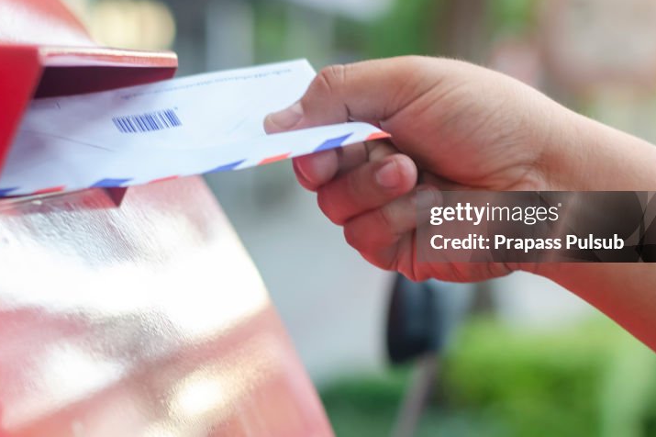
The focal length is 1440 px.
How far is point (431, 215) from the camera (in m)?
0.738
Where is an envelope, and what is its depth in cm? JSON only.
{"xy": [165, 130], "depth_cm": 60.4}
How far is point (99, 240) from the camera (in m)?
0.596
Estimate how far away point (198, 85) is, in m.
0.634
